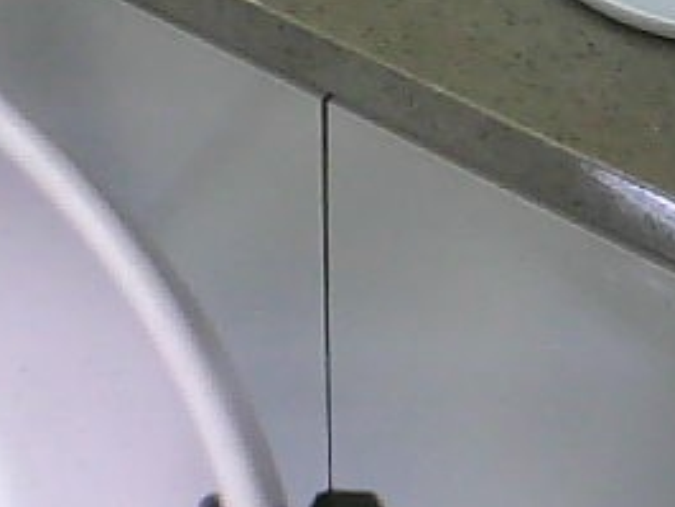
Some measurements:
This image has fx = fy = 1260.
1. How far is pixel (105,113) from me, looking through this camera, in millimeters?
826 mm.
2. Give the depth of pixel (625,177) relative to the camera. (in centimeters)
Looks like 57.0 cm.
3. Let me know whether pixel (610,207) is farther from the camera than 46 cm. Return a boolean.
True
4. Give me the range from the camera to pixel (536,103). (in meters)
Its depth is about 0.592 m.
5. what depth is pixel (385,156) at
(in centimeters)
About 67.5 cm.
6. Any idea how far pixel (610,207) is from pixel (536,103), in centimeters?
Straight line: 6.0 cm.
